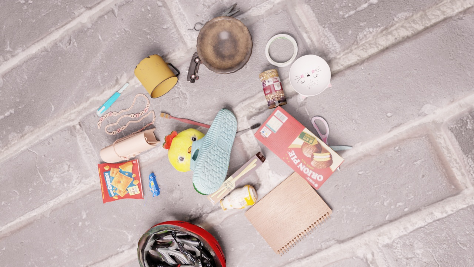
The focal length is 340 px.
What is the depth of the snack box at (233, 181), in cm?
99.4
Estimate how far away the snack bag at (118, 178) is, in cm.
109.5
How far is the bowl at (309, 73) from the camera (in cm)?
97.0
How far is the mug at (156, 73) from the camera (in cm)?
103.3
